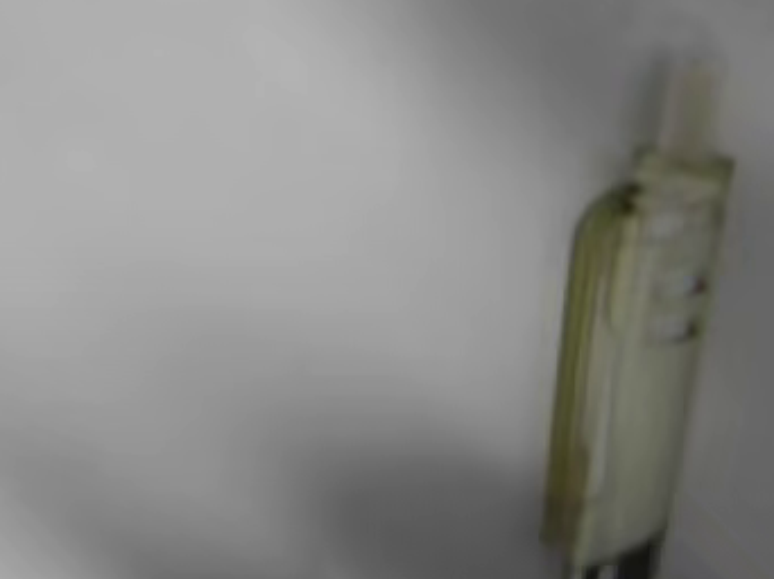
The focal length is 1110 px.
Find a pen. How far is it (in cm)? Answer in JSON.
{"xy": [646, 240], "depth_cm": 12.0}
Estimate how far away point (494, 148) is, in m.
0.12
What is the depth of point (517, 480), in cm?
13.7
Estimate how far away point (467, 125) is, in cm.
12.2
